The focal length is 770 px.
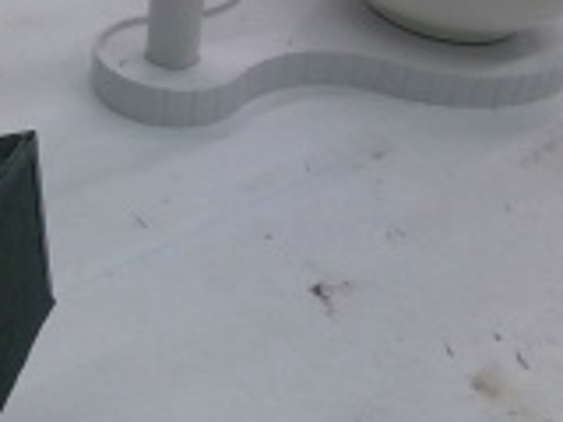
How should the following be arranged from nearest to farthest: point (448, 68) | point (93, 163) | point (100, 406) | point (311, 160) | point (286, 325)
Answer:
point (100, 406) → point (286, 325) → point (93, 163) → point (311, 160) → point (448, 68)

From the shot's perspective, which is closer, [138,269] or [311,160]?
[138,269]

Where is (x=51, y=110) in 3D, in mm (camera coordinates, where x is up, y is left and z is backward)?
(36, 83, -269)

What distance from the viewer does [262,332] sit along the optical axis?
0.686ft

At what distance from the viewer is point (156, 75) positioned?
0.274m

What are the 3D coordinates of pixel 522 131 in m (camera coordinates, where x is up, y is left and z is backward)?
(0.032, -0.098, -0.313)

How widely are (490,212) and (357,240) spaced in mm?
54

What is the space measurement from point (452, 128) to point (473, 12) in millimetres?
49

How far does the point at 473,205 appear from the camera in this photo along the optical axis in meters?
0.269

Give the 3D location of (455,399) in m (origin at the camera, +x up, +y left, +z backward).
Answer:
(-0.049, -0.045, -0.204)

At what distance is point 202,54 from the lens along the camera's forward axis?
0.294m

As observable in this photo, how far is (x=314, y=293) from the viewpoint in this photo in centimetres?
22.3

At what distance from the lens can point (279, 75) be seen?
303 millimetres

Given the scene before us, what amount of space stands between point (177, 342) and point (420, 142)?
5.41 inches

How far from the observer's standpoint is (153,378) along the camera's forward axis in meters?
0.192

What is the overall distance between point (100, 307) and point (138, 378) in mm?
25

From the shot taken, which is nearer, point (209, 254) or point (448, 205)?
point (209, 254)

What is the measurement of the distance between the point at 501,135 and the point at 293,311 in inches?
5.38

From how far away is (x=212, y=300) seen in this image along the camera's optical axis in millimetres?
214

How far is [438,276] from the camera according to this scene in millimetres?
239

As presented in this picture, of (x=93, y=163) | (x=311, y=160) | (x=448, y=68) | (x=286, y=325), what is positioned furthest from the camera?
(x=448, y=68)

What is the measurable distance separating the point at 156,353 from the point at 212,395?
0.019m

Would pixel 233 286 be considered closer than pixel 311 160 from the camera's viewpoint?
Yes
